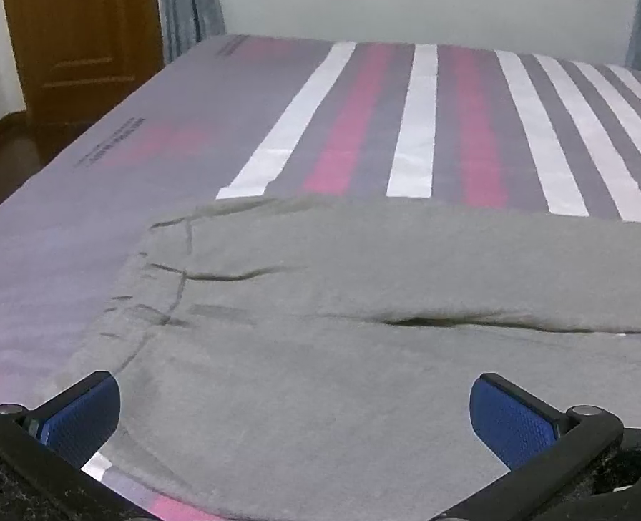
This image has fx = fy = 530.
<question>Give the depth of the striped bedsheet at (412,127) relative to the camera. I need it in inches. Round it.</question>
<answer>About 31in</answer>
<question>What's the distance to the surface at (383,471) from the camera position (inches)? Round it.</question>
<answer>About 14in</answer>
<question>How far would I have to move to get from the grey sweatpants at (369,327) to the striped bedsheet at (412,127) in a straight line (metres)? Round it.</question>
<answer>About 0.45m</answer>
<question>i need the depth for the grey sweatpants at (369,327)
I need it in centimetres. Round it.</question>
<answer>About 46cm</answer>
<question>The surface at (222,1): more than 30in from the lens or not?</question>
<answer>Yes</answer>
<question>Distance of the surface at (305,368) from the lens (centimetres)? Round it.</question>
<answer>About 42cm</answer>
